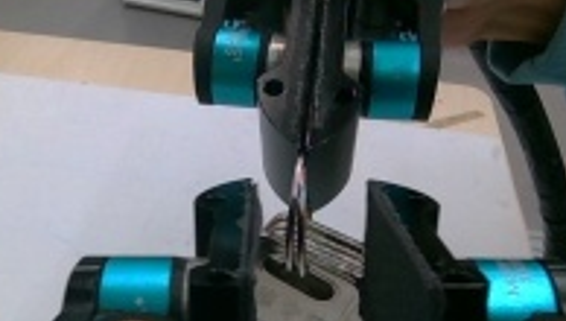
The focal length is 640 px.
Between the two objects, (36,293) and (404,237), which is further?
(36,293)

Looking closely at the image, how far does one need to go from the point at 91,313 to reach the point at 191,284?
0.01m

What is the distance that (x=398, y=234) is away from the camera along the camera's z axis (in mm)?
90

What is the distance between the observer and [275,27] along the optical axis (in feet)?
0.45

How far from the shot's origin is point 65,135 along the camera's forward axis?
0.51 metres

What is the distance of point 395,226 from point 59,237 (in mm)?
372

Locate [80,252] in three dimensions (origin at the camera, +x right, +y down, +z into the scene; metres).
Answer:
(-0.136, 0.062, 0.414)

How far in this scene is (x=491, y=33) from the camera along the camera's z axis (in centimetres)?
25.6

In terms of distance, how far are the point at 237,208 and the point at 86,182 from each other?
38.8cm

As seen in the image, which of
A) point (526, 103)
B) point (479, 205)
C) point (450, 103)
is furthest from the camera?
point (450, 103)

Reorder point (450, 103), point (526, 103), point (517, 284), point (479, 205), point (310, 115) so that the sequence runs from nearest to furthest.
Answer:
point (517, 284)
point (310, 115)
point (526, 103)
point (479, 205)
point (450, 103)

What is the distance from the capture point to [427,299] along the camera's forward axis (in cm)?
7.6

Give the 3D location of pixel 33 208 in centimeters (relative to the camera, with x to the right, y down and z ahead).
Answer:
(-17.9, 3.5, 44.3)

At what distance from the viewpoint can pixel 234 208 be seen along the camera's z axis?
10.9 cm

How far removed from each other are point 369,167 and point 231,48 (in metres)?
0.41

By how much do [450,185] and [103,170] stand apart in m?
0.28

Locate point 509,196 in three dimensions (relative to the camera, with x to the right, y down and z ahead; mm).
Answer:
(179, 30, 513)

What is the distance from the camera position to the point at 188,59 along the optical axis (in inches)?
26.65

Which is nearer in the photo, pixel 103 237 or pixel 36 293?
pixel 36 293

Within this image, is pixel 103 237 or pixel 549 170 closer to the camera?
pixel 549 170

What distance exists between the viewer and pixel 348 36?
5.26 inches

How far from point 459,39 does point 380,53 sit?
14.3 centimetres

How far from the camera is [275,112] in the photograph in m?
0.12
